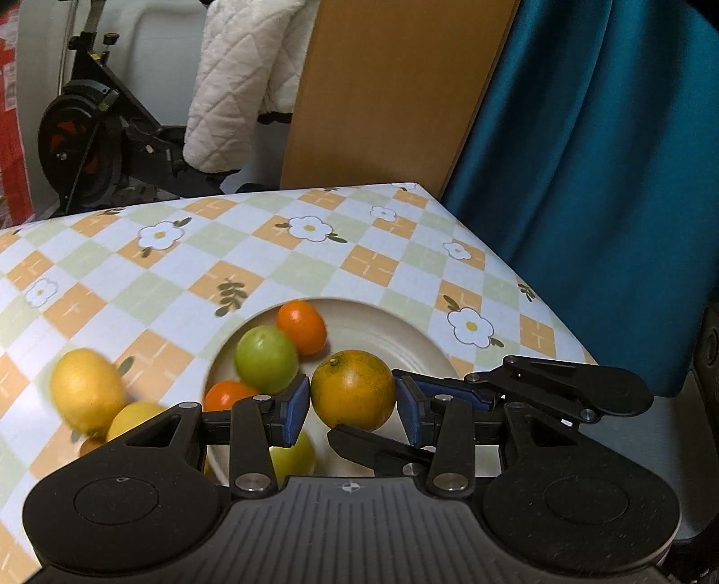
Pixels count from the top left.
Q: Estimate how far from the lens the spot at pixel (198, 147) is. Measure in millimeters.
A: 640 mm
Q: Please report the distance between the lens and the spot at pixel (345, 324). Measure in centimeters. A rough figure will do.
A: 29 cm
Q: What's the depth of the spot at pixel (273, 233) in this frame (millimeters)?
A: 375 mm
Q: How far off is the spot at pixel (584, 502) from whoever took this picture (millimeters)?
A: 45 mm
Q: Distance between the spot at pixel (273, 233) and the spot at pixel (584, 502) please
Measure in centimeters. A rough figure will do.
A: 38 cm
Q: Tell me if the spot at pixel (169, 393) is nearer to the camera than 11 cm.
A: No
